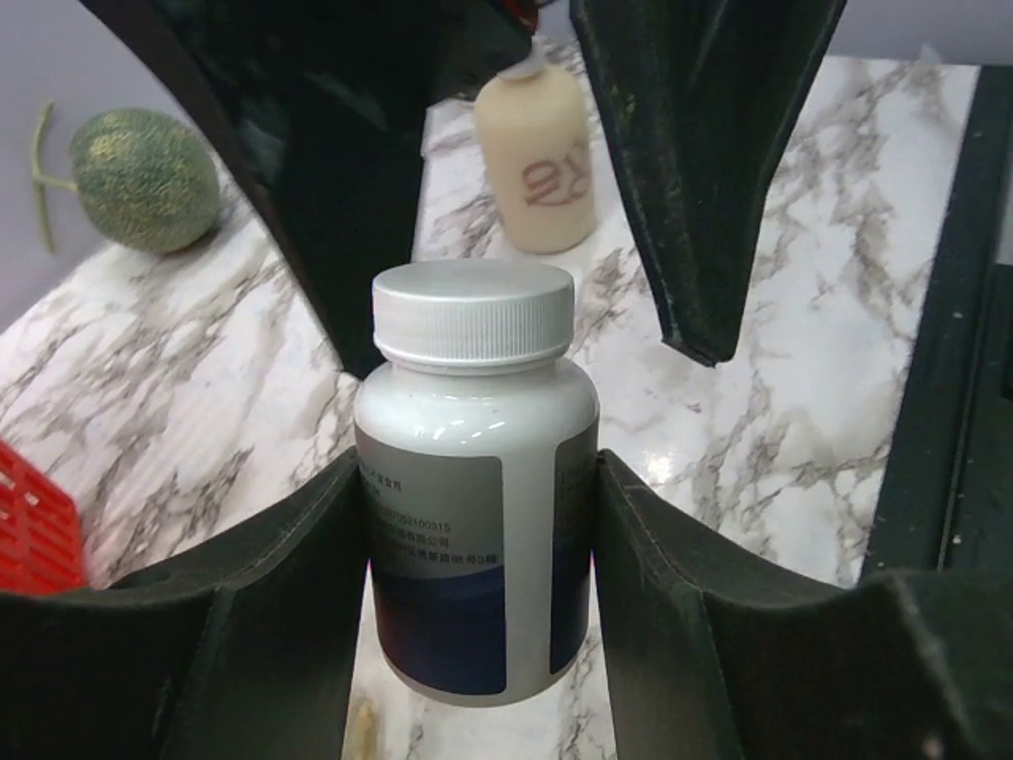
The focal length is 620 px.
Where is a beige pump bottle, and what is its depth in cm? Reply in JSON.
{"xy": [529, 111], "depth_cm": 39.7}
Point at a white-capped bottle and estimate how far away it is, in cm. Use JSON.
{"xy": [477, 423], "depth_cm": 11.1}
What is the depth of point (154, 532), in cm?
40.7
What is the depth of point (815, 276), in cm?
42.8
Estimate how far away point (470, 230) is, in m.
0.523
